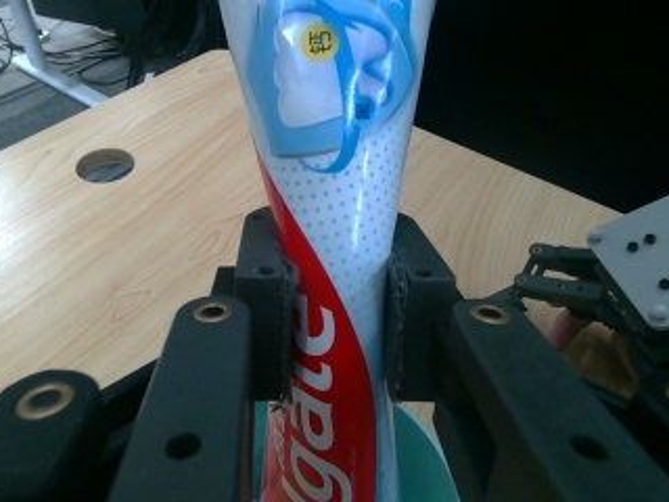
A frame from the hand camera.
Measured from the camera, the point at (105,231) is 33 cm away.
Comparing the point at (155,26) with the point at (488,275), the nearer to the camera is the point at (488,275).
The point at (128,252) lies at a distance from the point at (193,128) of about 17 cm.
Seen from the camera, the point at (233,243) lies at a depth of 35 cm.
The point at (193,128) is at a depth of 44 cm.
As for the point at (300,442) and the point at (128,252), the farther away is the point at (128,252).
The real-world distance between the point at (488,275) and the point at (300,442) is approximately 30 cm.
